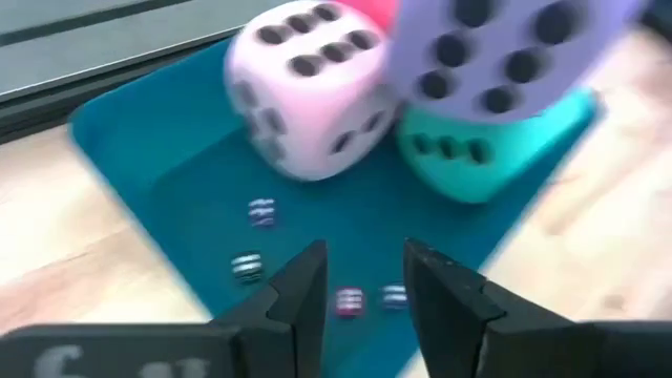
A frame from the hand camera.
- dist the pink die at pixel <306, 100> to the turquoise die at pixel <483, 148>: 10.1 cm
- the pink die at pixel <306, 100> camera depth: 16.8 cm
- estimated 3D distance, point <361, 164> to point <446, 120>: 6.9 cm
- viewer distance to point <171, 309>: 18.6 cm
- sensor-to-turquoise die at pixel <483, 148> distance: 18.9 cm
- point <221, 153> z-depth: 23.3 cm
